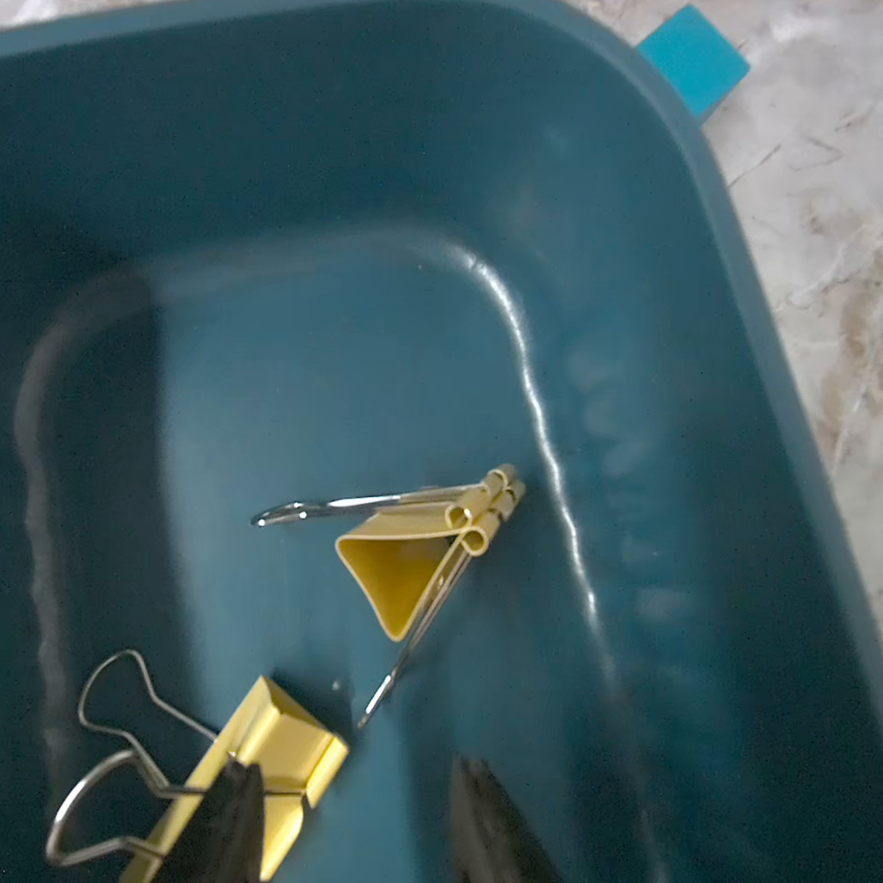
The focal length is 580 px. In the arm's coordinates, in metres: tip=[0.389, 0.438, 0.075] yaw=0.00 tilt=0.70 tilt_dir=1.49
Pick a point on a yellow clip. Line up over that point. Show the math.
Yellow clip: pixel (275, 737)
Spot straight below the gripper: (348, 732)
Offset right in the image ≈ -0.017 m
Offset up in the image ≈ 0.002 m
Image right, in the arm's axes = (cos(yaw), sin(yaw)) = (cos(0.00), sin(0.00)) = (1.000, 0.000)
Image up, in the arm's axes = (-sin(yaw), cos(yaw)) = (0.000, 1.000)
Move = offset right · image right + offset up · image up = -0.017 · (1.000, 0.000) + 0.002 · (0.000, 1.000) = (-0.017, 0.002) m
Goal = tip + move = (0.389, 0.438) + (-0.017, 0.002) = (0.372, 0.440) m
Length of the move = √((-0.017)² + 0.002²) = 0.017 m
Lined up before moving (within 0.02 m)? 0.017 < 0.02, so yes
